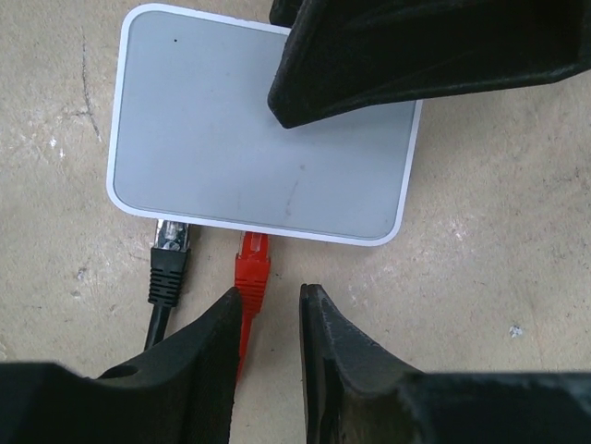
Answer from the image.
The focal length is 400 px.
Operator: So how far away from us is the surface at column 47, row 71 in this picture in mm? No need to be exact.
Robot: 146
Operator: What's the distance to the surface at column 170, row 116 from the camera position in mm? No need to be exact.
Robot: 130
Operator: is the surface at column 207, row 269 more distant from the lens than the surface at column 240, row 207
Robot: yes
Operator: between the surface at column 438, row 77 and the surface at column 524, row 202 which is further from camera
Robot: surface at column 524, row 202
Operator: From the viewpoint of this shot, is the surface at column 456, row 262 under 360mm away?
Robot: yes
